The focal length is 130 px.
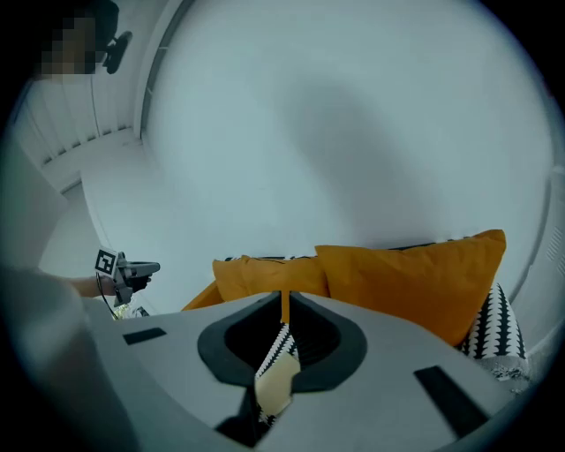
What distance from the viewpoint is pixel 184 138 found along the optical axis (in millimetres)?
747

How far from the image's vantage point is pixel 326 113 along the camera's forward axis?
1.071 feet

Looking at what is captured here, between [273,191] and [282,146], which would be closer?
[282,146]

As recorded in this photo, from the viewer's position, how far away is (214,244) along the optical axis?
1175mm

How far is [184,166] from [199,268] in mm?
1362

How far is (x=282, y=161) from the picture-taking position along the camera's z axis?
483 millimetres

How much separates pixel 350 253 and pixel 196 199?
3.864ft

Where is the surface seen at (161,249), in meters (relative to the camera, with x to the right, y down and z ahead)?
(-1.559, 0.291, 1.340)

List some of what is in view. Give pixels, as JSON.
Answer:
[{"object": "cushions", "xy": [415, 274]}]

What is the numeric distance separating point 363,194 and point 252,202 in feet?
1.66

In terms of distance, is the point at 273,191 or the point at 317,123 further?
the point at 273,191

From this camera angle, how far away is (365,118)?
0.921 feet

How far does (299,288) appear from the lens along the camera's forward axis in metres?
0.45

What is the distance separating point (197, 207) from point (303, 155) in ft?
3.41

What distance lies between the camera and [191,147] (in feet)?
2.48

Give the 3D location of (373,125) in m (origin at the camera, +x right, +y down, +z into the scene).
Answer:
(0.253, -0.285, 0.280)

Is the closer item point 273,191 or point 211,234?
point 273,191

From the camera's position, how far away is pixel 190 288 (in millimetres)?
1502
